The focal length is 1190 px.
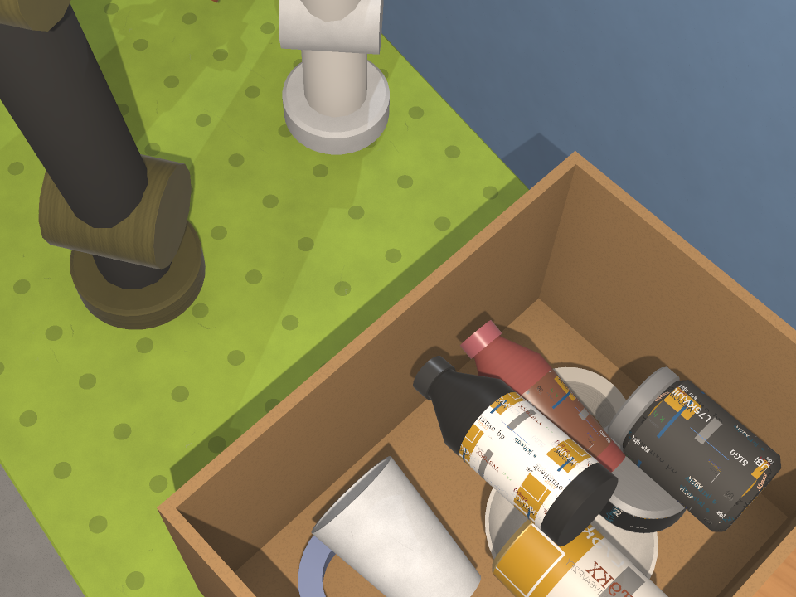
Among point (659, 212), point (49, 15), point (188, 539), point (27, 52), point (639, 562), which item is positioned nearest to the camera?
point (49, 15)

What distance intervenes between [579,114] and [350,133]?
1.743 ft

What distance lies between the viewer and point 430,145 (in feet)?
3.803

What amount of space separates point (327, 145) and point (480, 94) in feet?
2.225

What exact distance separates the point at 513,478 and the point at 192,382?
1.187ft

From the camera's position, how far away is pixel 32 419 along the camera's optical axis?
101.9 centimetres

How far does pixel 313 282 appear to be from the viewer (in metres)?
1.087

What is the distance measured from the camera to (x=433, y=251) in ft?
3.623

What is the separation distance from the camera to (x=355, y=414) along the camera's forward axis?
90.6cm

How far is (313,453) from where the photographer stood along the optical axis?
89.6cm

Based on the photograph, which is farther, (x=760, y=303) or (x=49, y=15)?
(x=760, y=303)

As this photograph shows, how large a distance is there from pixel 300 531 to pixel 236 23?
0.541 m

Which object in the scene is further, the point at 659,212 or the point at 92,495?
the point at 659,212

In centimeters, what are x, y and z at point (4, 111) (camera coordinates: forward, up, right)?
(116.6, 18.3, -38.6)

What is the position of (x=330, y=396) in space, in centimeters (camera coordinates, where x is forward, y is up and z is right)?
(83.4, -6.9, -4.7)

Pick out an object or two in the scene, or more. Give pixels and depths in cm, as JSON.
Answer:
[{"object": "jar", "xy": [693, 448], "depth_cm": 83.4}, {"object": "cup", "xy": [395, 538], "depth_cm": 86.3}]

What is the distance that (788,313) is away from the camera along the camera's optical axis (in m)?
1.416

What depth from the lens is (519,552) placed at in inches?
32.19
